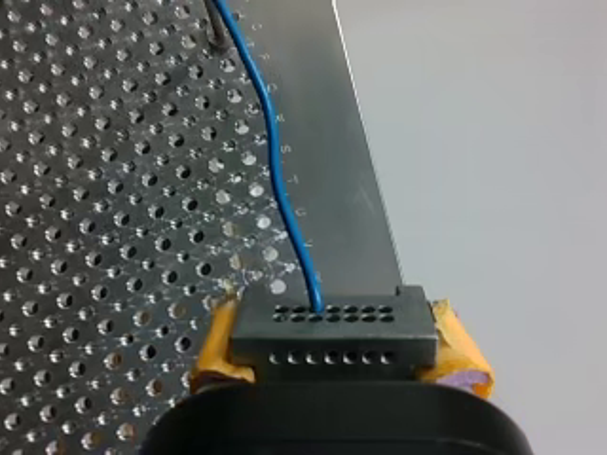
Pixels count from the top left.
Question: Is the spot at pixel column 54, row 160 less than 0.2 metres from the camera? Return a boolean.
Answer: false

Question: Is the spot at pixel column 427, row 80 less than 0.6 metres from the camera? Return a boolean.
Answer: true

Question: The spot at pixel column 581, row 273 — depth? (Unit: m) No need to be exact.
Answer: 0.33

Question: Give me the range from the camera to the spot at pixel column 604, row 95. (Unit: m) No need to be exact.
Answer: 0.35

